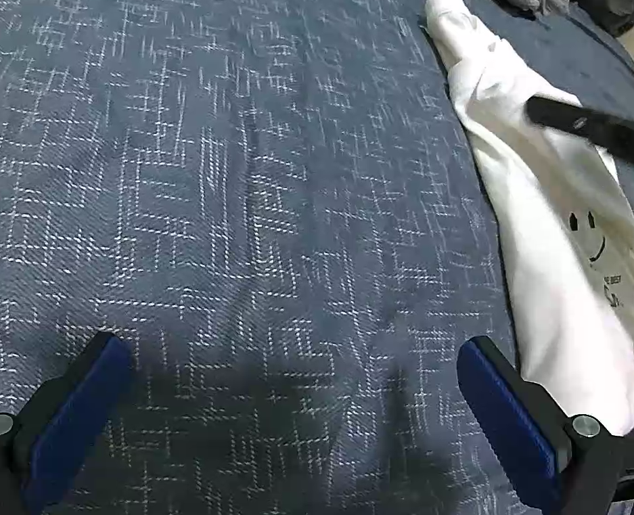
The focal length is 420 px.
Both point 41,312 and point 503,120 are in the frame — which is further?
point 503,120

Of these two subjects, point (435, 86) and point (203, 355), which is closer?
point (203, 355)

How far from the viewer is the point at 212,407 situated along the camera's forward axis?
113 mm

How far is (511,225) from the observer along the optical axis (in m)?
0.194

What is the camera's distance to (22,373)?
90 mm

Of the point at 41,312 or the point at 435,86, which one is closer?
the point at 41,312

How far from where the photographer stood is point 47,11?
0.123 m

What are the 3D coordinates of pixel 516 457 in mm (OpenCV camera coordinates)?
(40, 41, 72)

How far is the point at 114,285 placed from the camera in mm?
110

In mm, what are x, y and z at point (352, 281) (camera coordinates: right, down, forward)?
(13, 9, 150)

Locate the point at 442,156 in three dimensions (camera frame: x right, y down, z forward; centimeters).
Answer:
(6.3, -4.9, 20.0)

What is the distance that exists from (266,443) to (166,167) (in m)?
0.092

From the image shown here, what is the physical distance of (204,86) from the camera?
0.486 feet

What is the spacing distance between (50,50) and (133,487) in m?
0.149

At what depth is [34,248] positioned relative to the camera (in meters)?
0.100

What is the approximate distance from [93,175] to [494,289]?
0.171 m

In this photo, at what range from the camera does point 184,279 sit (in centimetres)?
12.1

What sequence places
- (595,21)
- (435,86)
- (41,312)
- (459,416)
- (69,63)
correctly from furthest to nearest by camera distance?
1. (595,21)
2. (435,86)
3. (459,416)
4. (69,63)
5. (41,312)

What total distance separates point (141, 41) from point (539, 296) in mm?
207

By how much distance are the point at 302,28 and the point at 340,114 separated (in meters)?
0.057

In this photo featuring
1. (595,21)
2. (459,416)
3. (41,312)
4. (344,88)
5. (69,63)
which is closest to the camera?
(41,312)

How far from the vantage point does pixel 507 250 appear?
0.193m

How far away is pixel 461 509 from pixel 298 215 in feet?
0.431
